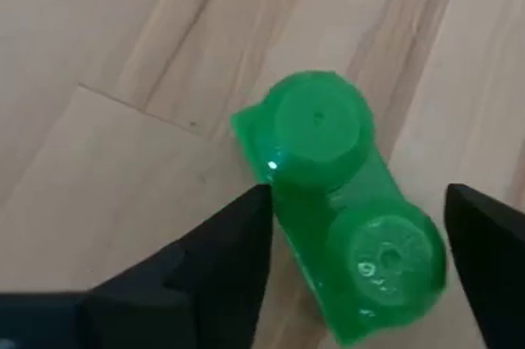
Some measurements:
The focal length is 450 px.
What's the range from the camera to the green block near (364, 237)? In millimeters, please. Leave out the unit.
91
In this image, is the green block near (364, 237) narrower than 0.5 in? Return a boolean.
false
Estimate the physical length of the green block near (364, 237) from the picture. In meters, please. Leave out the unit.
0.058
